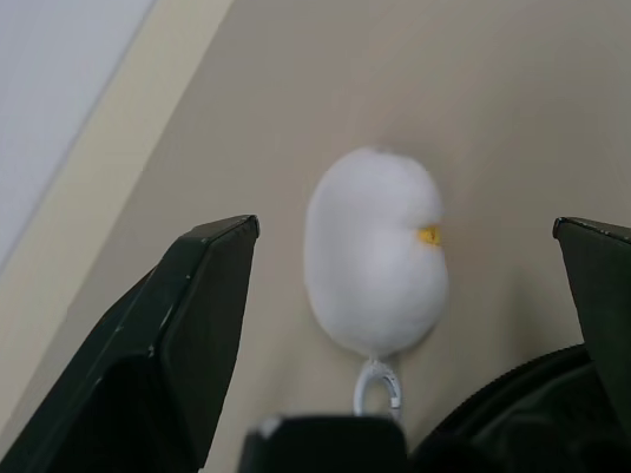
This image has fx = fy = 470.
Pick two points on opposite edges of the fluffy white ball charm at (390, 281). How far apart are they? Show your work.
Real size ≈ 5.3 cm
Edges: (307, 288), (446, 277)
Apparent size = √((446 - 307)² + (288 - 277)²) = 139 px
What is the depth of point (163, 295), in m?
0.07
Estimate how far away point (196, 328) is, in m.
0.07
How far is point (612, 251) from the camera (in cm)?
8.1
